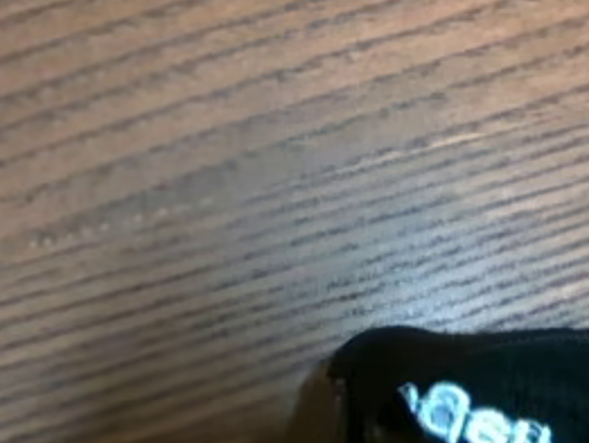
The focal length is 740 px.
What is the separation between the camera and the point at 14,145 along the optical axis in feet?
0.440

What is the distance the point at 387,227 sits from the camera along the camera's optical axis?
130 mm

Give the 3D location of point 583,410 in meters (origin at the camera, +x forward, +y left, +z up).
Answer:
(0.118, -0.047, -0.031)

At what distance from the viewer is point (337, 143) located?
134 millimetres

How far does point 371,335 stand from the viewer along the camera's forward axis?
125 mm

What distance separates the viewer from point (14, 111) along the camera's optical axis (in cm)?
13.6

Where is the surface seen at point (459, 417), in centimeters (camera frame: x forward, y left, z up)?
(11.8, -2.6, -3.1)

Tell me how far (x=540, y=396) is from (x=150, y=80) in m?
0.088

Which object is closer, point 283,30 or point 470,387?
point 470,387

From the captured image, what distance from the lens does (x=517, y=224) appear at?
13.0cm

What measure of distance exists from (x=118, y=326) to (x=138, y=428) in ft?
0.054

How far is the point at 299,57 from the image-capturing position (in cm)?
13.8

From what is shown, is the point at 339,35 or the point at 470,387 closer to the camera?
the point at 470,387

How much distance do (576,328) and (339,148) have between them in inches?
2.05

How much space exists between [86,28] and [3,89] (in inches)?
0.74

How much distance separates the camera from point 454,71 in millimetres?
138

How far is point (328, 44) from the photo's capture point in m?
0.139

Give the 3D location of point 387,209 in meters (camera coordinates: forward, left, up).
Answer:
(0.131, -0.017, 0.002)

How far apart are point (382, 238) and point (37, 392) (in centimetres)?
6.2
